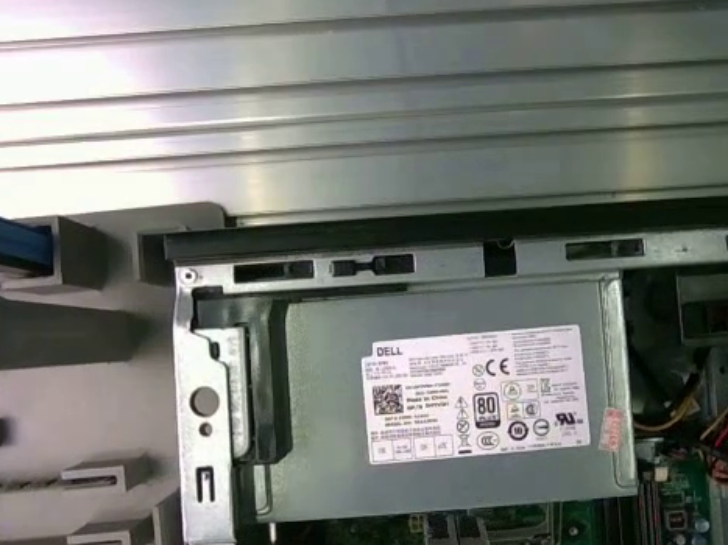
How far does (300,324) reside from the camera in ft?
0.71

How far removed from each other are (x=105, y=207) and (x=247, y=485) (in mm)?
243

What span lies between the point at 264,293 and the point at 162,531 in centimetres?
19.0

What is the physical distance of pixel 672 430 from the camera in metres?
0.33

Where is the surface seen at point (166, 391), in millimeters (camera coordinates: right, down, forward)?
(-117, 71, 373)

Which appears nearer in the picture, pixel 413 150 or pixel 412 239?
pixel 412 239

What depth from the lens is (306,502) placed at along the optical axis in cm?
21.2

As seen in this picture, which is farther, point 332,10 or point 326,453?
point 332,10

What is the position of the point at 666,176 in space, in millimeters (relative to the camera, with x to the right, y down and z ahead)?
(187, -60, 371)

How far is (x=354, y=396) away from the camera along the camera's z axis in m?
0.21

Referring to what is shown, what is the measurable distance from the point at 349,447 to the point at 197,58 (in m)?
0.29

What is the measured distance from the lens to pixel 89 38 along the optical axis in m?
0.40

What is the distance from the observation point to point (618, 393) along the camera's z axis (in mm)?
208

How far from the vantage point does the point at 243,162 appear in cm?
38.9

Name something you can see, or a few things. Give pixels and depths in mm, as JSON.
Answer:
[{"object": "grey holder", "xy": [22, 337], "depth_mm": 265}]

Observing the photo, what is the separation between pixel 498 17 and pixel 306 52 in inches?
4.79

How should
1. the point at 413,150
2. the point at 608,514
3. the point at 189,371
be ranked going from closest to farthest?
the point at 189,371 → the point at 608,514 → the point at 413,150

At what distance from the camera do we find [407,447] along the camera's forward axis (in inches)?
8.32
